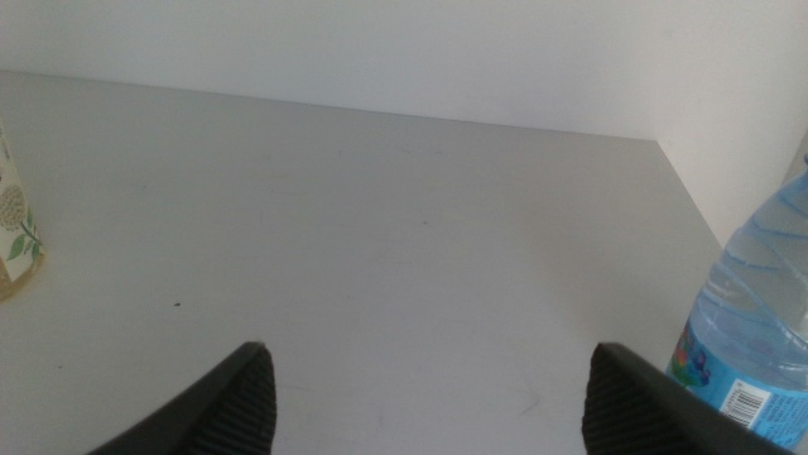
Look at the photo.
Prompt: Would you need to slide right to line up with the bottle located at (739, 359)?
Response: Yes.

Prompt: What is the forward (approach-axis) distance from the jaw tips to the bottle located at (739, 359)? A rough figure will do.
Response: 4in.

